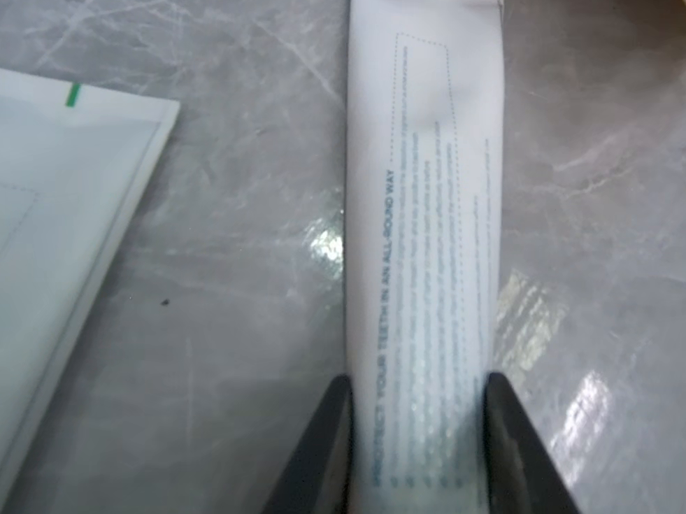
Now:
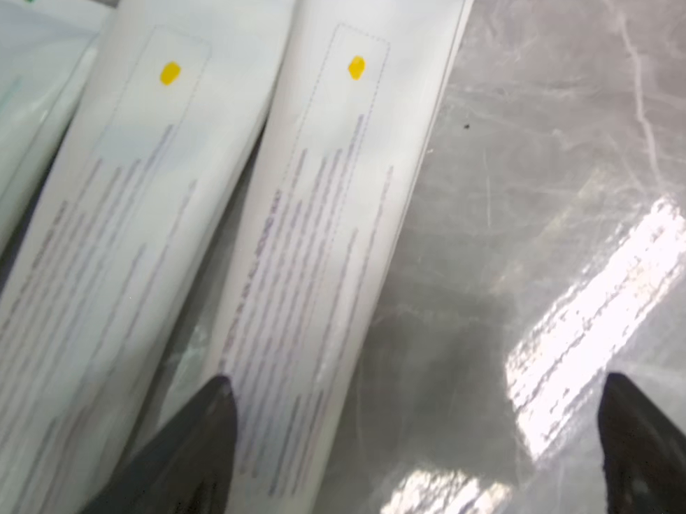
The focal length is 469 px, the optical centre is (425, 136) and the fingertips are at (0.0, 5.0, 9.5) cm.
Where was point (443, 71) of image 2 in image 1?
[111, 220]
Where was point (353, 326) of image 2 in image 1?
out of view
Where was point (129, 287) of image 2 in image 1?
out of view
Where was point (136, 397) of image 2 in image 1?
out of view
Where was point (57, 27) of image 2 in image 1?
out of view
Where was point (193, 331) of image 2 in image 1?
out of view
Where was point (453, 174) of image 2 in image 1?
[139, 374]
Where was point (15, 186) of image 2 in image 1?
out of view
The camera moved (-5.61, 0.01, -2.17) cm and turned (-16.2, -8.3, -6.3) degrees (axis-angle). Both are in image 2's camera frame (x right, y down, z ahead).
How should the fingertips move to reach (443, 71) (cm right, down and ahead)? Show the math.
Match in image 1: (111, 220)
Lens distortion: small
Corrected for the turn = (111, 220) rotated by (16.2, 8.3, 6.3) degrees = (202, 56)
Disparity in x = 202 - 443 = -241 px
Pixels from centre = 202 - 425 = -223 px
Depth = (focal length · move right - pixels from centre · move ahead) / disparity = (469 · (-5.61) - (-223) · (-2.17)) / (-241) = (-2631.09 - 483.91) / (-241) = -3115 / (-241) = 12.9 cm
Right of the camera = (x - centre x) · depth / focal length = (443 - 425) · 12.9 / 469 = 0.5 cm
Down from the camera = (y - centre y) · depth / focal length = (71 - 136) · 12.9 / 469 = -1.8 cm
Offset = (right, down, depth) - fingertips = (0.5, -1.8, 12.9) - (0.0, 5.0, 9.5) = (0.5, -6.8, 3.4) cm
If I closed now, would that point be between the fingertips? no
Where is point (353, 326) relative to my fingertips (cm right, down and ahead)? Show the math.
Match in image 1: out of view, so can't triangulate
Depth ≈ 12.4 cm
Right of the camera ≈ -1.9 cm
Down from the camera ≈ 4.7 cm
Offset = (right, down, depth) - fingertips = (-1.9, 4.7, 12.4) - (0.0, 5.0, 9.5) = (-1.9, -0.3, 2.9) cm
If I closed now, would that point be between the fingertips? no
